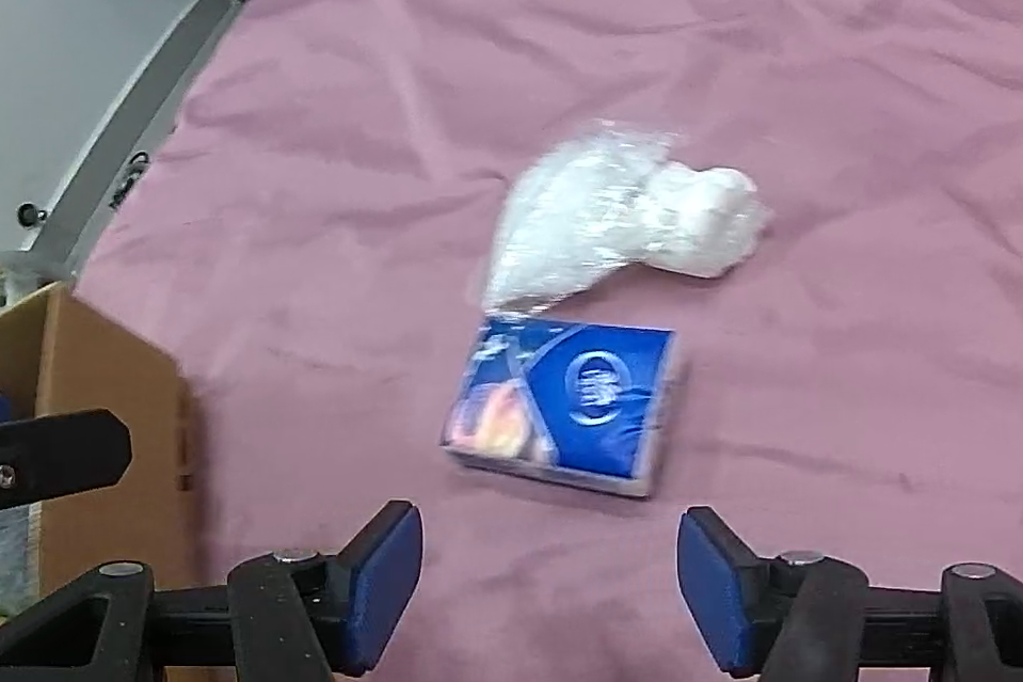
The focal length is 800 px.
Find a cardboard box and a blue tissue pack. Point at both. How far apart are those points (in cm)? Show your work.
Cardboard box: at (52, 353), depth: about 25.4 cm
Blue tissue pack: at (556, 401), depth: about 25.7 cm
Difference in the image plane: about 18.6 cm
Depth difference = 25.7 - 25.4 = 0.3 cm
Distance = sqrt(difference in the image plane^2 + depth difference^2) = sqrt(18.6^2 + 0.3^2) = 18.6 cm
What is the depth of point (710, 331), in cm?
27.1
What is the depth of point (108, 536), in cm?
25.0
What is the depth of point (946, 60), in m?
0.292
